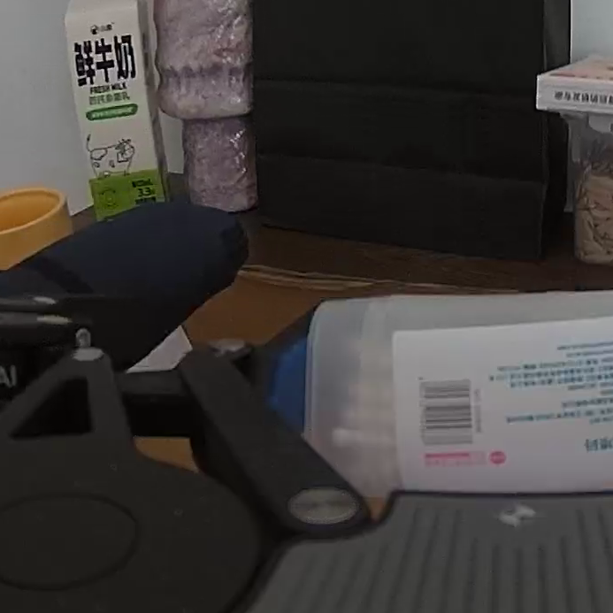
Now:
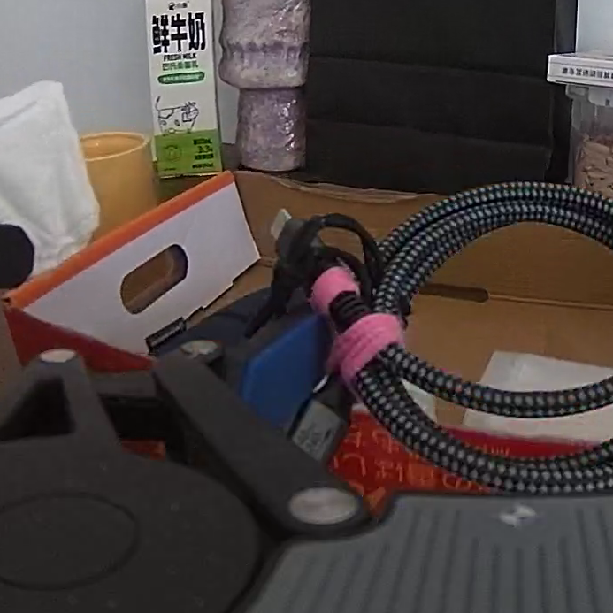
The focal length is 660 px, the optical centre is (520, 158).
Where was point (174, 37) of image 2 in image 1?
[100, 66]
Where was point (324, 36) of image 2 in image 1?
[269, 56]
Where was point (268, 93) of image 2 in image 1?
[211, 123]
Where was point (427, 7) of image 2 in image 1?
[387, 16]
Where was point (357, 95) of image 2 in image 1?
[312, 125]
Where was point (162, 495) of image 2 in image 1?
on the gripper
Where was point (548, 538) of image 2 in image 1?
on the gripper
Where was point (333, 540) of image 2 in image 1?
on the gripper
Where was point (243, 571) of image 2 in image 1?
on the gripper
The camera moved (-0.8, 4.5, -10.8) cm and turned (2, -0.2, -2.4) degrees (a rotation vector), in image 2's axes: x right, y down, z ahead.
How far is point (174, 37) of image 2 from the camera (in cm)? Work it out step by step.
Same point in image 1: (100, 66)
Lens distortion: too large to triangulate
Depth ≈ 59.9 cm
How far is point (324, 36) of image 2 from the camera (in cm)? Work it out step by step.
Same point in image 1: (269, 56)
Lens distortion: too large to triangulate
Depth ≈ 62.5 cm
